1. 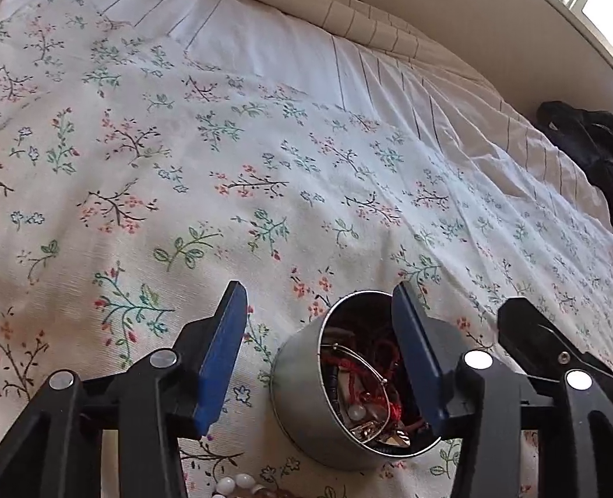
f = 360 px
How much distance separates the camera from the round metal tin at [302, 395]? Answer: approximately 16.5 cm
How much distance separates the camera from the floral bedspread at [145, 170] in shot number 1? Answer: approximately 23.2 cm
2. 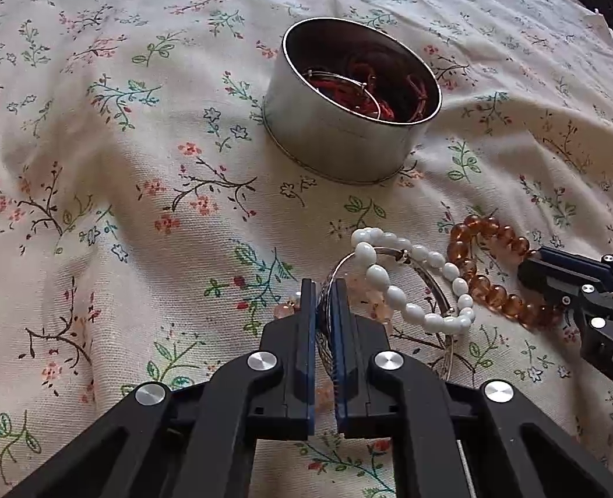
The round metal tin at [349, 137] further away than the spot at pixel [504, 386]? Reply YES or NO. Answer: YES
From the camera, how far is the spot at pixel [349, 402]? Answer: approximately 7.5 cm
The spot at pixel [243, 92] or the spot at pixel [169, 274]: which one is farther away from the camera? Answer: the spot at pixel [243, 92]
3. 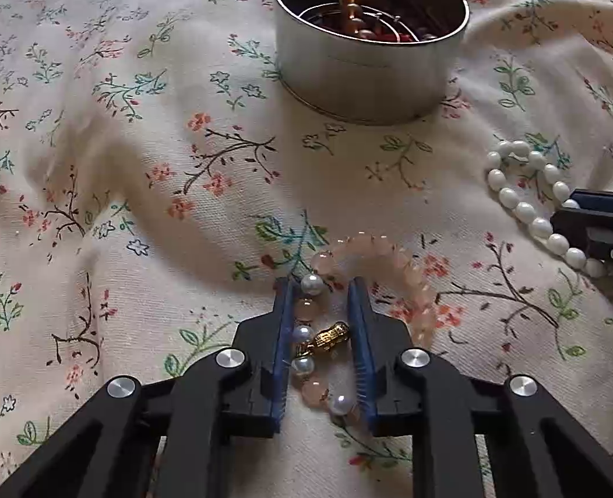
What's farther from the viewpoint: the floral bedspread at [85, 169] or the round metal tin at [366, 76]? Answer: the floral bedspread
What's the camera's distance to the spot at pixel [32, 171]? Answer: approximately 17.9 cm
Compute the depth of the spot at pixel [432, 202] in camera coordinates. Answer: approximately 13.6 cm
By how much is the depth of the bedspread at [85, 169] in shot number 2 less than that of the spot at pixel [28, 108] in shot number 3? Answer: 4.0 cm
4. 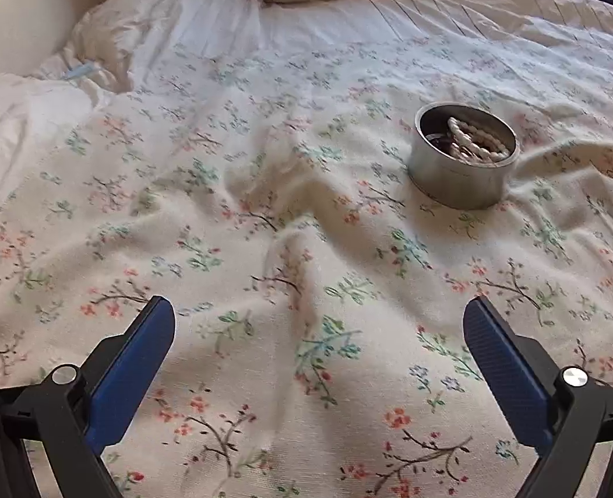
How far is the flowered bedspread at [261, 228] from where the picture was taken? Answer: approximately 30.8 cm
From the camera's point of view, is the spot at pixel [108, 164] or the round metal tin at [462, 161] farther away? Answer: the spot at pixel [108, 164]
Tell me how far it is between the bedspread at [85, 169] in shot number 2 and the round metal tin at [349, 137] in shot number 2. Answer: approximately 13.5 cm
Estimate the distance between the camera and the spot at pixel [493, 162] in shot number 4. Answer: approximately 27.8 cm
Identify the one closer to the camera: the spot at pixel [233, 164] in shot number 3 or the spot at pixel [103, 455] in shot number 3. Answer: the spot at pixel [103, 455] in shot number 3
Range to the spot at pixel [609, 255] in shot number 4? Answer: approximately 21.4 cm
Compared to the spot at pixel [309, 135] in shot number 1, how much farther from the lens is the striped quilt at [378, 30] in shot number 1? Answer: approximately 29.1 cm
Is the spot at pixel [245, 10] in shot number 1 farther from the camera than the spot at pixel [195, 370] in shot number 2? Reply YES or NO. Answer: YES
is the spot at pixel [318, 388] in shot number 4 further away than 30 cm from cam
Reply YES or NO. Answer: NO
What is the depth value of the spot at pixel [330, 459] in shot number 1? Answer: approximately 16.7 cm
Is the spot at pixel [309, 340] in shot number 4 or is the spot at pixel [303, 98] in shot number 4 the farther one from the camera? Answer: the spot at pixel [303, 98] in shot number 4
